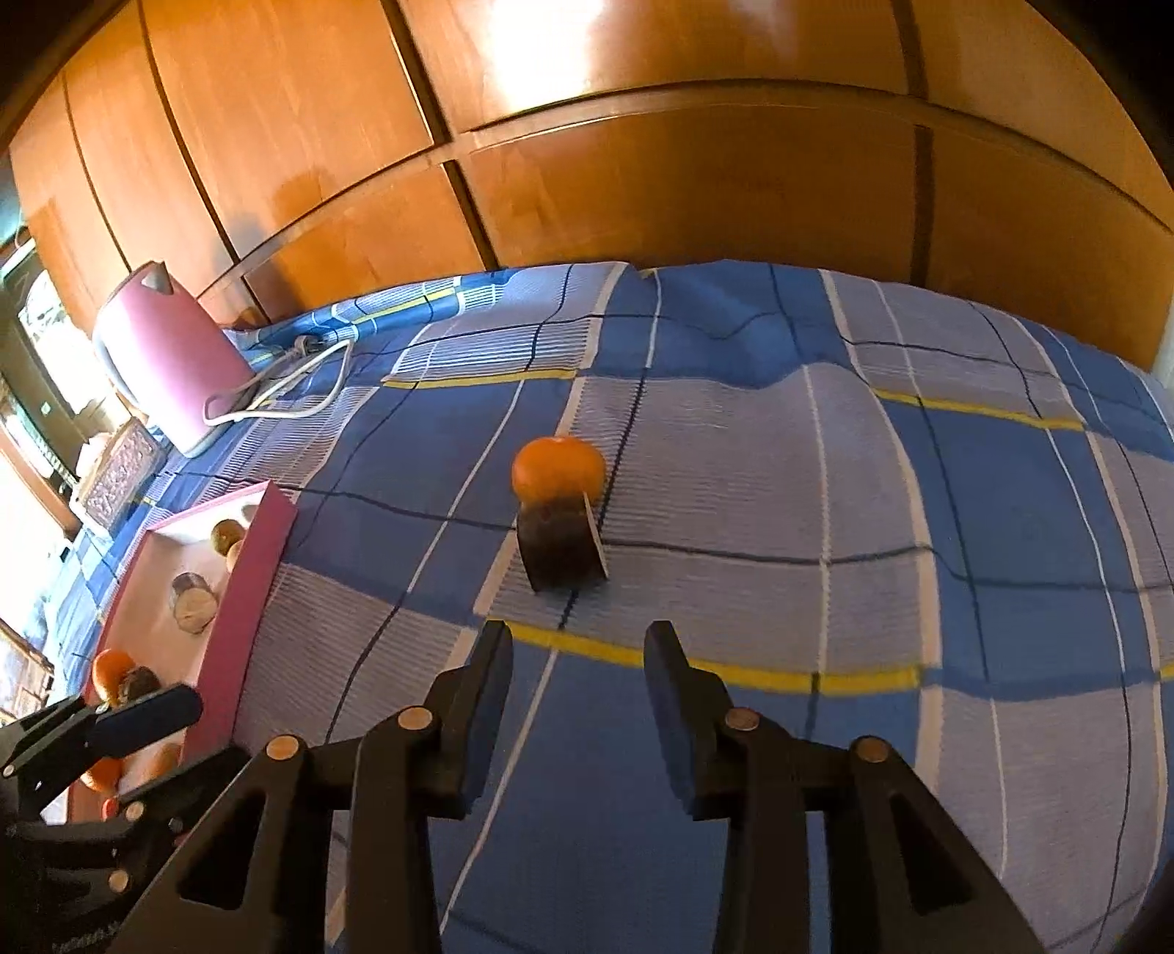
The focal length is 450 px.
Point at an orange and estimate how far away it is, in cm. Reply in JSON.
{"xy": [552, 468], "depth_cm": 18.2}
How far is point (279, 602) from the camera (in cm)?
20.3
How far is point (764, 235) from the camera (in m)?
0.287
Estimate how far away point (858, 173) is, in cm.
21.5
